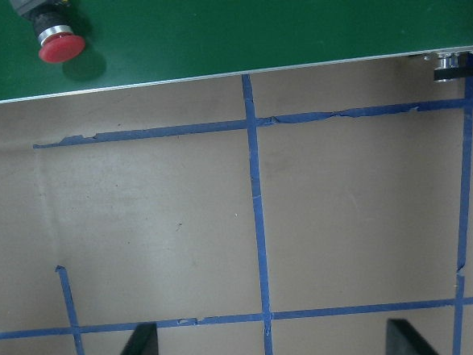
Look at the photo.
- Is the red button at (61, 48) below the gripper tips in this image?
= no
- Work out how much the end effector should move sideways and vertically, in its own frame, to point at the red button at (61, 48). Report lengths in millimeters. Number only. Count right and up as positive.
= (-166, 162)
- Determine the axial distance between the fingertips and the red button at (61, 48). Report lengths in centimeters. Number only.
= 17.6
